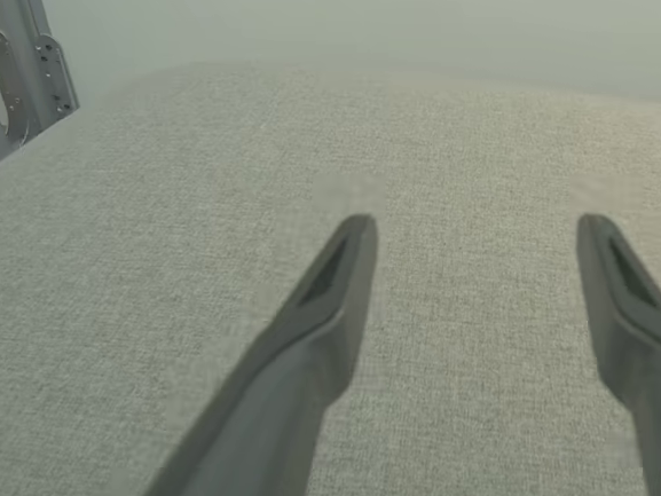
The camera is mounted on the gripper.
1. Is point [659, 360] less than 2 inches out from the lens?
no
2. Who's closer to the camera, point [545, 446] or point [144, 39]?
point [545, 446]
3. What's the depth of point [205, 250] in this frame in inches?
11.4 inches
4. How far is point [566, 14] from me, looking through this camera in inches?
26.4 inches
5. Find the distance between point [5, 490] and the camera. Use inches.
8.3 inches
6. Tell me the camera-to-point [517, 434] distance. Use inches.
7.8 inches
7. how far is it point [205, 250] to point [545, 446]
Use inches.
7.1 inches
